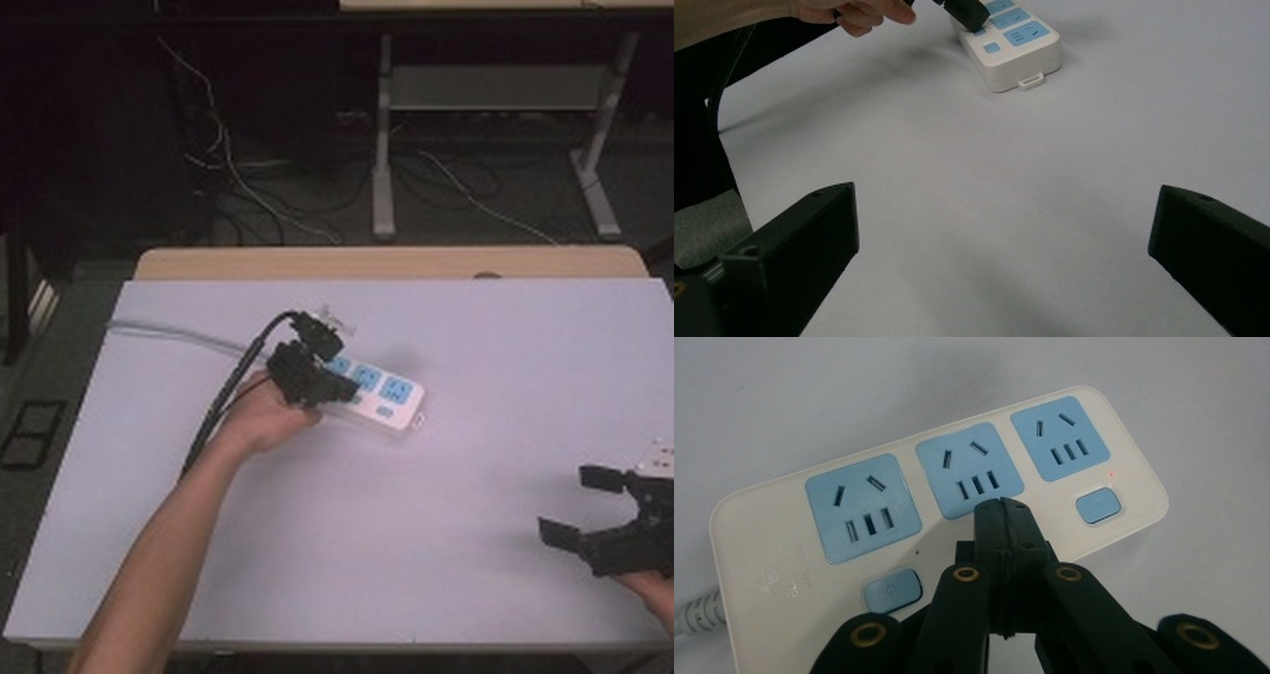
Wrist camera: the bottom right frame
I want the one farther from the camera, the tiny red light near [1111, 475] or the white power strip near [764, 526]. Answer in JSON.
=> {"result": "tiny red light"}
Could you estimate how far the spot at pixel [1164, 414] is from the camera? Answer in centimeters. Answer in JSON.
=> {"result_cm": 18.0}
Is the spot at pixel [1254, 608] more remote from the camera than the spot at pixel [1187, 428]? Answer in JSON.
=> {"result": false}
